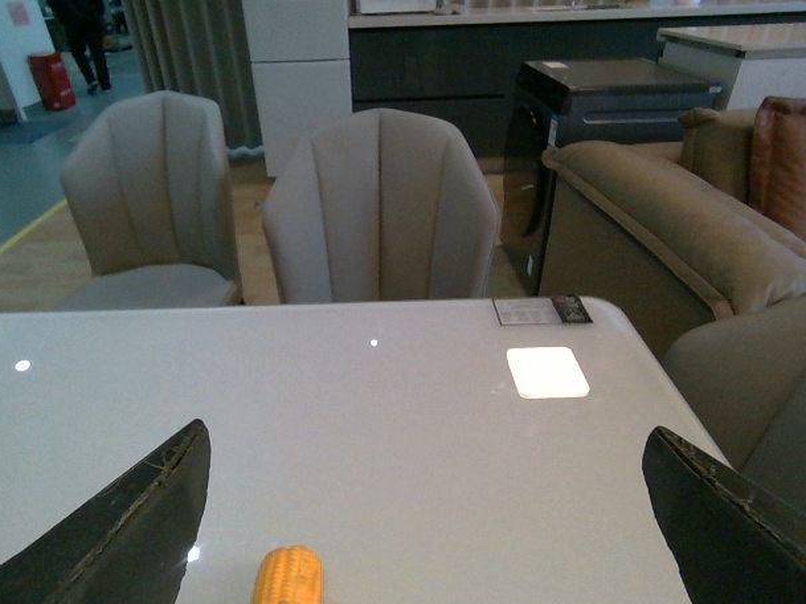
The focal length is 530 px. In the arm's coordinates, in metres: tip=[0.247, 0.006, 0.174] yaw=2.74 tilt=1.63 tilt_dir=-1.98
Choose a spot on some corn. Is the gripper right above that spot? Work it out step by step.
Corn: at (286, 591)
Spot straight below the gripper: below the image
Gap right in the image: about -0.084 m
Gap up in the image: about 0.161 m
Image right, in the arm's axes = (cos(yaw), sin(yaw)) = (cos(2.74), sin(2.74)) = (-0.920, 0.391)
Image up, in the arm's axes = (-sin(yaw), cos(yaw)) = (-0.391, -0.920)
Move = gap right * image right + gap up * image up = -0.084 * (-0.920, 0.391) + 0.161 * (-0.391, -0.920) = (0.014, -0.181) m
New position = tip + move = (0.247, 0.006) + (0.014, -0.181) = (0.261, -0.175) m
Distance to move = sqrt(0.014^2 + (-0.181)^2) = 0.182 m
Lined up (within 0.02 m)? 0.182 >= 0.02, so no
